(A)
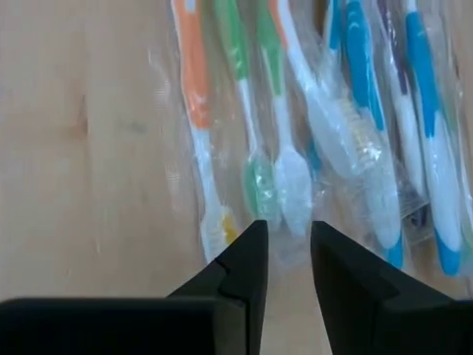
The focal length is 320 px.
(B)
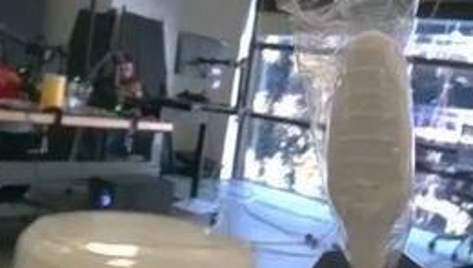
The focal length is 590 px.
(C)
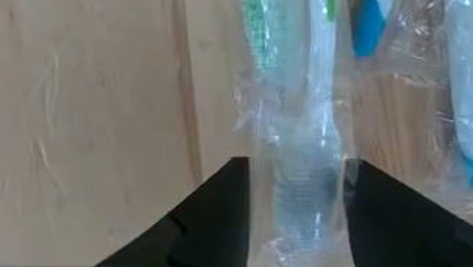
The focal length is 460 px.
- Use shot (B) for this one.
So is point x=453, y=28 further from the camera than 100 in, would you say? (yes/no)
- yes
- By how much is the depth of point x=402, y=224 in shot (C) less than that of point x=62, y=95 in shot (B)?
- 140.5 in
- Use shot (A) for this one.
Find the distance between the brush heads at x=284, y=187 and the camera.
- 5.3 in
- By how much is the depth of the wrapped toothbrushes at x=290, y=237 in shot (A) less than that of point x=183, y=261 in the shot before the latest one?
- 4.4 in
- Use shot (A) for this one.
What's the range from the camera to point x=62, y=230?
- 4.9 in
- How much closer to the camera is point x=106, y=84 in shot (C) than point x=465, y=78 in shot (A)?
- 1.5 in
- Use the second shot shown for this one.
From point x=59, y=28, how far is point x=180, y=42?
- 38.1 in
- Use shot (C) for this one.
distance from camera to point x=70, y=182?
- 5.0 in
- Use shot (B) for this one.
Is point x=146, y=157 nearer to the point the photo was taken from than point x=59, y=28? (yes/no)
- yes
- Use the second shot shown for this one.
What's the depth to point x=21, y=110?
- 136.6 in
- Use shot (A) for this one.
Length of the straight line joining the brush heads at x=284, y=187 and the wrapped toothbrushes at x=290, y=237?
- 0.8 in
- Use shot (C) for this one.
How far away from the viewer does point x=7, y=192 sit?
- 5.0 in
